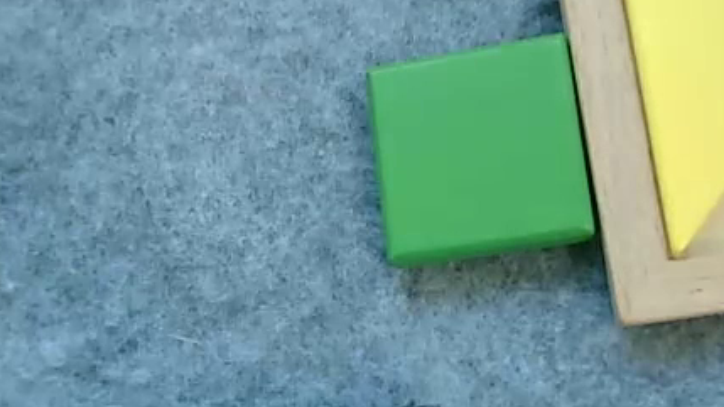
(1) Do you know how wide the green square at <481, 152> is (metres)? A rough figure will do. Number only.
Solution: 0.03
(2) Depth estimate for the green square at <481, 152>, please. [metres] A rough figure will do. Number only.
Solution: 0.12
